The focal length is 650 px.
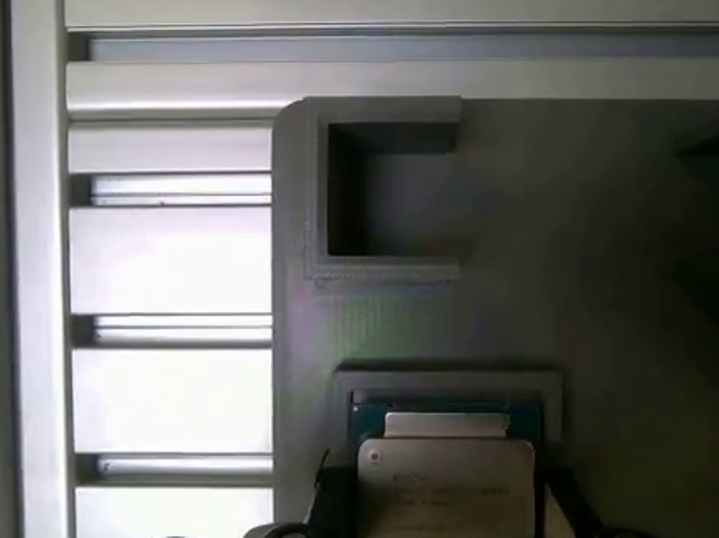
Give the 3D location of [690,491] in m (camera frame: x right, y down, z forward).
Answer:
(0.090, 0.060, 0.169)

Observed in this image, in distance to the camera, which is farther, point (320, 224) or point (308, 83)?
point (308, 83)

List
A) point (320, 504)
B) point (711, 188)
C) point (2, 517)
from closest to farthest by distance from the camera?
point (320, 504) → point (711, 188) → point (2, 517)

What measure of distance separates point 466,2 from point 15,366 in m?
0.16

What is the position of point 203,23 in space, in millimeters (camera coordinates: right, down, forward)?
(-43, -68, 184)

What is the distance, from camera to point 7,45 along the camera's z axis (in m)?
0.19

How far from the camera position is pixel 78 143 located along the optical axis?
0.613 feet

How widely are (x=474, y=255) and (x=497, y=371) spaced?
0.03 m

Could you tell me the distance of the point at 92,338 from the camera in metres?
0.19

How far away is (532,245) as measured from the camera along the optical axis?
0.17 metres

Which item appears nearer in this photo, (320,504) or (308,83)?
(320,504)

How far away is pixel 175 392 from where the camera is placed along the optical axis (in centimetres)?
18.6

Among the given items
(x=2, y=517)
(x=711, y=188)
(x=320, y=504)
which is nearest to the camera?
(x=320, y=504)

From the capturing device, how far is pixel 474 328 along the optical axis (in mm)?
173

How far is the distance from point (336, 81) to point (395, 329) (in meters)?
0.07

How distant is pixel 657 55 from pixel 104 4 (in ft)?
0.50

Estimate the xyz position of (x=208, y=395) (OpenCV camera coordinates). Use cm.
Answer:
(-4.3, 3.6, 18.5)

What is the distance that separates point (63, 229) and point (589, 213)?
146 millimetres

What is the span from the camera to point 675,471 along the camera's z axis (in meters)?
0.17

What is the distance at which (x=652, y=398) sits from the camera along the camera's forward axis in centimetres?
17.0

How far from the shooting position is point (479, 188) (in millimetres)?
173

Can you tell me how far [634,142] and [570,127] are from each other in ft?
0.06

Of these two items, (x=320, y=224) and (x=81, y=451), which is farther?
(x=81, y=451)
